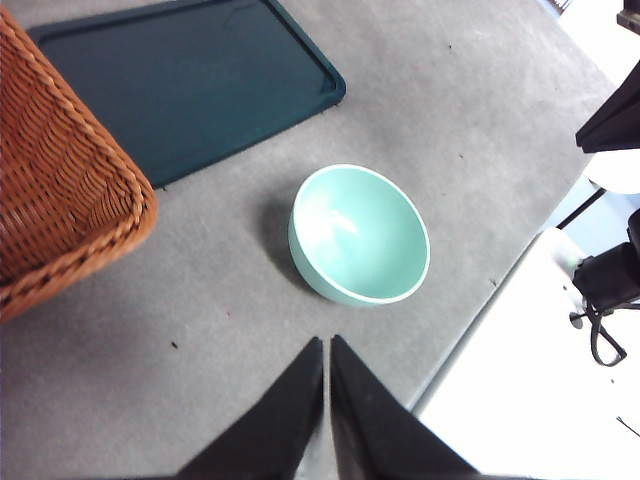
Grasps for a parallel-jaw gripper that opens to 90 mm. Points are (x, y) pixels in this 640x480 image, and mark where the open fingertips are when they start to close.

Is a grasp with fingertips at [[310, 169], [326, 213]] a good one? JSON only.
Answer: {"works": true}

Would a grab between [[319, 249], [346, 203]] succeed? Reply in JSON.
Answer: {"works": false, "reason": "misses"}

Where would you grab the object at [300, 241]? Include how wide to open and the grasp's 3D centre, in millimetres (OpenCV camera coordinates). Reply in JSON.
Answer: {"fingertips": [[357, 253], [385, 340]], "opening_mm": 74, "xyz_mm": [35, 44, 365]}

